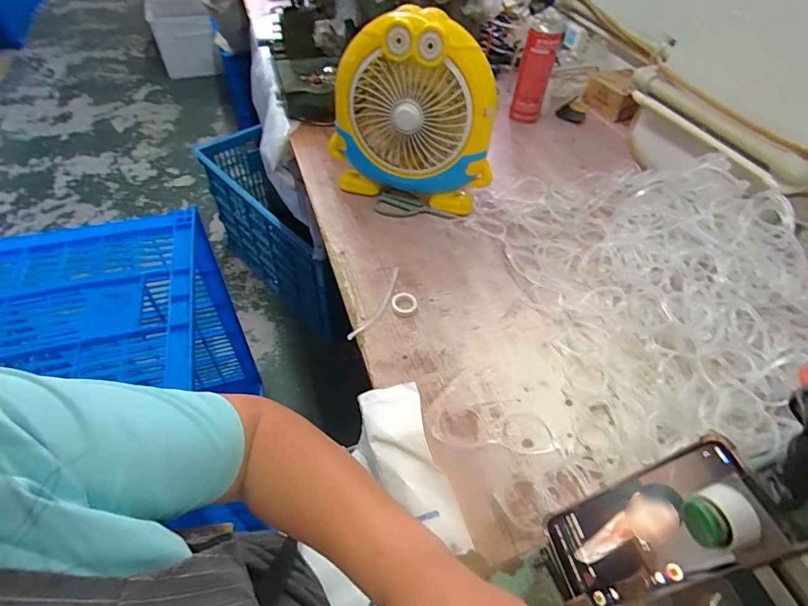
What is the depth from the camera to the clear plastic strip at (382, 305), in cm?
61.2
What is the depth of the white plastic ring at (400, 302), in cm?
61.1
